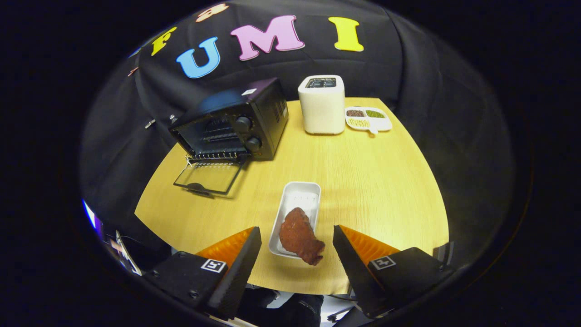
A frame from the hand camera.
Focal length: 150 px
Give me the range from the camera to the spot at pixel column 292, row 279. Report lengths in m. Number only.
Answer:
0.187
Give me the range from the camera to the spot at pixel column 295, row 264. Report lengths in m. Number only.
Answer:
0.210
Give me the range from the camera to the spot at pixel column 360, row 261. Report lengths in m. Number only.
Answer:
0.073
Give me the range from the camera to the spot at pixel column 306, row 81. Report lengths in m. Number only.
Answer:
0.394
Give me the range from the camera to the spot at pixel column 295, row 102. Report lengths in m. Number only.
Answer:
0.672
Give me the range from the camera to the spot at pixel column 406, row 208. Report lengths in m. Number only.
Answer:
0.227
How far into the scene is the spot at pixel column 269, row 104, counting from the camera? Report lengths in m. Number only.
Answer:
0.343
